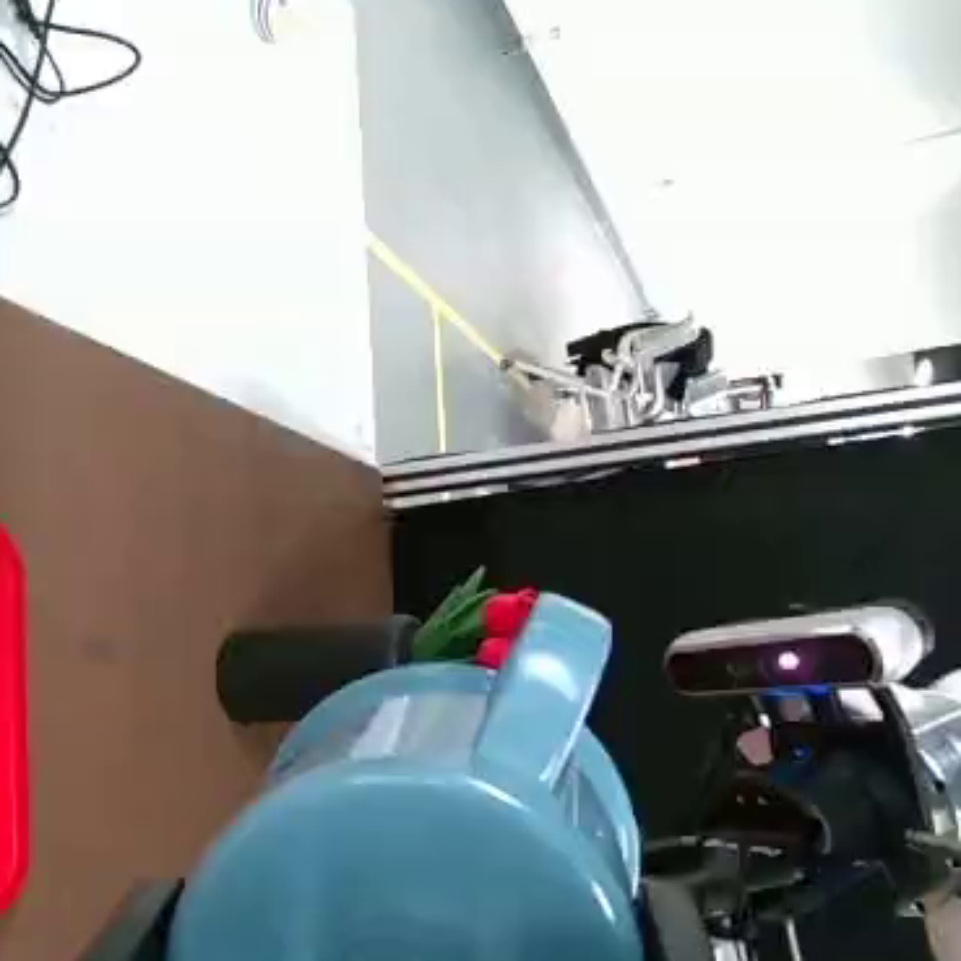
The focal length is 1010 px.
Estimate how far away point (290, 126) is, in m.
1.220
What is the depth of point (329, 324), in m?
1.280
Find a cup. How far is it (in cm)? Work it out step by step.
Pixel: (407, 951)
Endpoints: (181, 897), (636, 897)
Size in the image = 636 - 181 = 455 px
Real size: about 6.0 cm
Distance from the camera = focal length * real size / size in the image = 1010 * 6.0 / 455 = 13.3 cm
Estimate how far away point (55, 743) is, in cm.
76.3
